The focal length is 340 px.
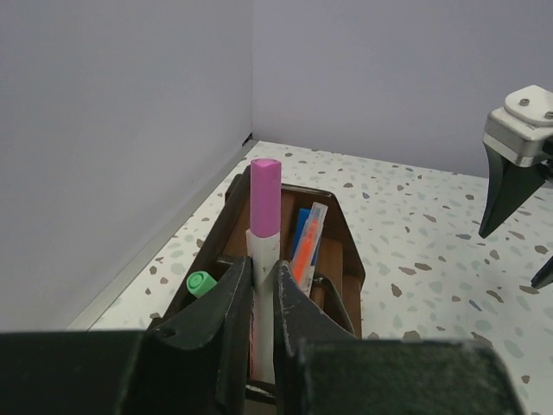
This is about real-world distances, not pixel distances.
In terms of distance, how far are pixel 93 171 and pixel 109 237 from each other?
81mm

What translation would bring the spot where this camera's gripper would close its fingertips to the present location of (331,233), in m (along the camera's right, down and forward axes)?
(0.053, -0.003, 0.160)

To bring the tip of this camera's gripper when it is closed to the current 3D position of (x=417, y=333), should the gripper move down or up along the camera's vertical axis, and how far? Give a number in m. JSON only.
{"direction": "down", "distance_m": 0.098}

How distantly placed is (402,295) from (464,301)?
6.8 cm

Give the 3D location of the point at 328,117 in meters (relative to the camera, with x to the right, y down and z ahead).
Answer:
(0.098, -0.195, 0.705)

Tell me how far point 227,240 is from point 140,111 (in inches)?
9.74

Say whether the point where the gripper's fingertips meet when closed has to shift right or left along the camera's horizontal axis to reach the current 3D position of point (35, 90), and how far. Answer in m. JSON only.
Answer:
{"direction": "left", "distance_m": 0.186}

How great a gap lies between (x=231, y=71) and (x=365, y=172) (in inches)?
12.01

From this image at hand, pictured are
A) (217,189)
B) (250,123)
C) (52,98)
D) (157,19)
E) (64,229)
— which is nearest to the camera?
(52,98)

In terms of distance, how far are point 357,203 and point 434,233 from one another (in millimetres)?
119

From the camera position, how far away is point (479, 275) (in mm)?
406

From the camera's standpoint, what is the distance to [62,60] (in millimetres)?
281

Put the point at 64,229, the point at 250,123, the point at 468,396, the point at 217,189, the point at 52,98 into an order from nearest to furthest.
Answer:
the point at 468,396
the point at 52,98
the point at 64,229
the point at 217,189
the point at 250,123

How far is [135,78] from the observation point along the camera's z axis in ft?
1.216

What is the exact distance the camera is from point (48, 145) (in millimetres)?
284

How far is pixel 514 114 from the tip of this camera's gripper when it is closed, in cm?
20.0

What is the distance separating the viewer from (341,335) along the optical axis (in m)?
0.071

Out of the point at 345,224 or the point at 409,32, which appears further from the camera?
the point at 409,32

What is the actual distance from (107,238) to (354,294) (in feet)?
0.904

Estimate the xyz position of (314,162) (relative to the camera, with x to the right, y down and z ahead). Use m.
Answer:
(0.062, -0.089, 0.639)

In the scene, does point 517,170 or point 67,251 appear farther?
point 67,251

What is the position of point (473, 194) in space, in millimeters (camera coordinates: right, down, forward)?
(325, -26, 568)

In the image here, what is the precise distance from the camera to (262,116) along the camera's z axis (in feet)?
2.452

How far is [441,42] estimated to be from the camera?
582 millimetres

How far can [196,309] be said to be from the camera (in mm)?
89

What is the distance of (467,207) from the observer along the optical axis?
0.535 meters

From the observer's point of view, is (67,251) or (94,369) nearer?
(94,369)
